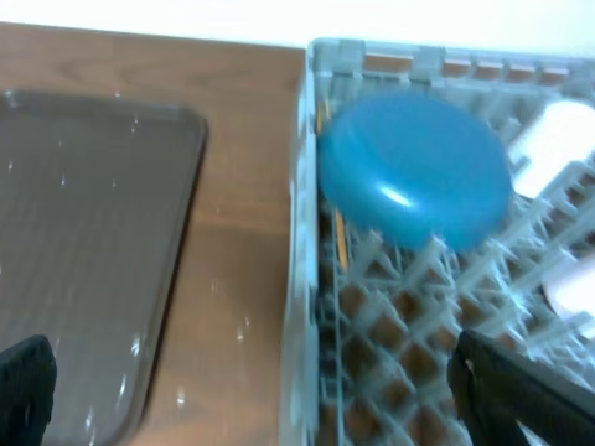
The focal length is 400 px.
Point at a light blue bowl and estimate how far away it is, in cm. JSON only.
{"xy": [413, 165], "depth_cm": 35.7}
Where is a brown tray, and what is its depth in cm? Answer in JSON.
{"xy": [27, 252], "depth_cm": 41.1}
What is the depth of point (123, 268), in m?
0.406
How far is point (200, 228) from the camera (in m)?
0.438
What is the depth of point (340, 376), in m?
0.342
